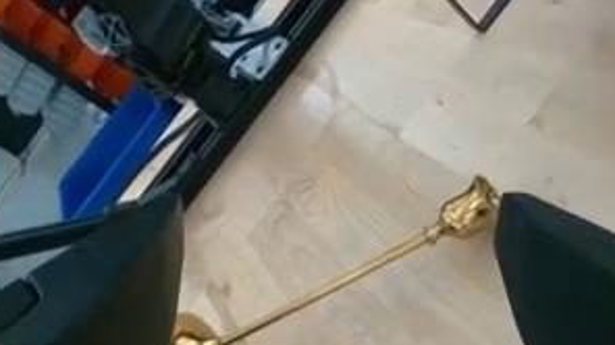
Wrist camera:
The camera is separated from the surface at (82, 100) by 2.656 m.
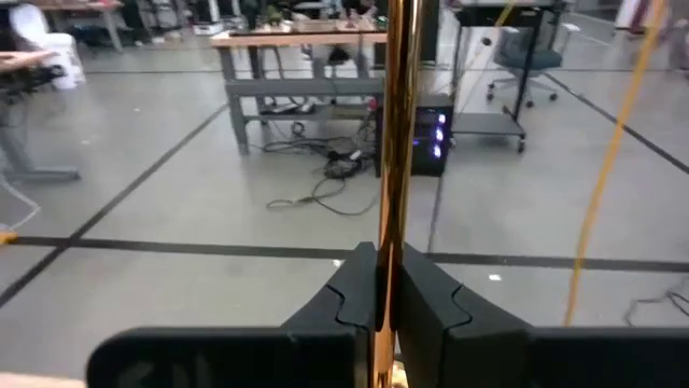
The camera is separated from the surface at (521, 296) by 1.485 m.
